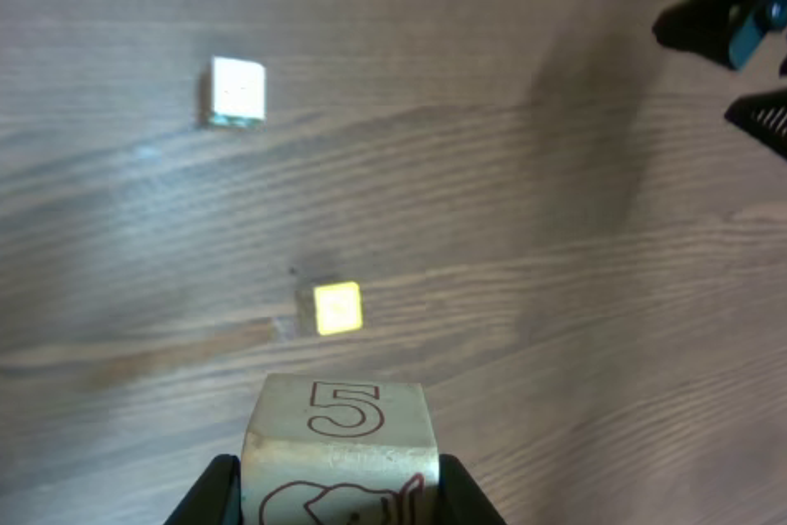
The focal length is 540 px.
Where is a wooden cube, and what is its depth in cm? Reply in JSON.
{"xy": [340, 446], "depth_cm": 8.3}
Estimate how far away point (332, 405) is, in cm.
9.6
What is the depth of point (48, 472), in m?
0.316
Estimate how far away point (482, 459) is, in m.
0.446
